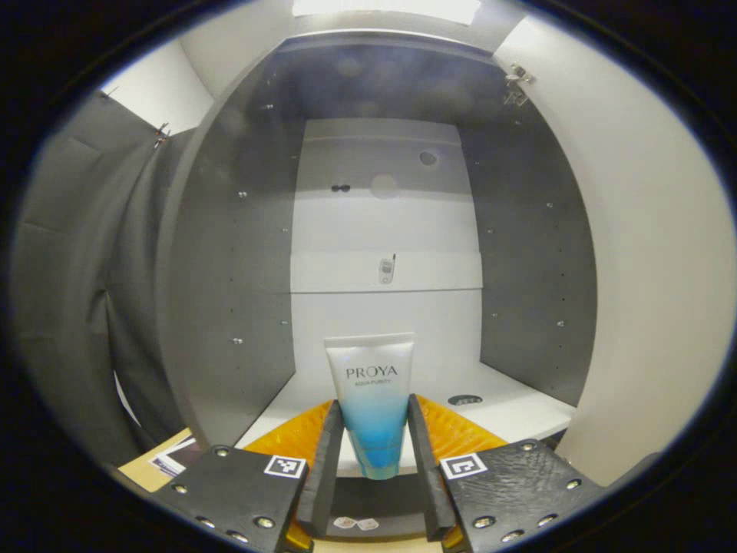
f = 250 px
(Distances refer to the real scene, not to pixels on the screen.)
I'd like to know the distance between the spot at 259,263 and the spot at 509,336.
Approx. 387 millimeters
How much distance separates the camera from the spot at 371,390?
Approx. 123 millimeters
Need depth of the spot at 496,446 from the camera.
Approx. 66 millimeters
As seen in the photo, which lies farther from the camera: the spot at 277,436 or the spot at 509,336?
The spot at 509,336
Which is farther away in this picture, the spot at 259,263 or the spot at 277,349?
The spot at 277,349
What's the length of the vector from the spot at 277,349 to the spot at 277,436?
Approx. 267 millimeters
